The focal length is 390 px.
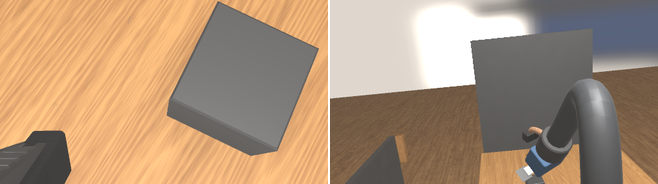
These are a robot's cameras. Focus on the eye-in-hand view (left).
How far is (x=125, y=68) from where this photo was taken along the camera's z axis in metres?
0.205

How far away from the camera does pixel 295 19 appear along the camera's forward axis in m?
0.213

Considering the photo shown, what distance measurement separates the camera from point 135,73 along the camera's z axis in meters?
0.205

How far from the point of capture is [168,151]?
197 mm

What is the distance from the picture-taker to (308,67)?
6.20 inches

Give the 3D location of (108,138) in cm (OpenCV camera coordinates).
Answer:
(-2.8, 2.3, 19.8)

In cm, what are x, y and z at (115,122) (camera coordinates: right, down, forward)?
(-2.4, 1.5, 19.9)

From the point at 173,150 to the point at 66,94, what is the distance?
2.43 inches

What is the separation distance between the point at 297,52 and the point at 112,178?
0.348 ft

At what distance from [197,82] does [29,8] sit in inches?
4.29

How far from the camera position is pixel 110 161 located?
0.641ft

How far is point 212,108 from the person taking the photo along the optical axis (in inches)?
6.04

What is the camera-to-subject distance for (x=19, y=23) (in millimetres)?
209

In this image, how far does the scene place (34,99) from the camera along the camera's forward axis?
0.660 ft

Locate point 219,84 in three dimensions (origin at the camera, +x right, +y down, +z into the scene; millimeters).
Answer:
(22, -3, 155)
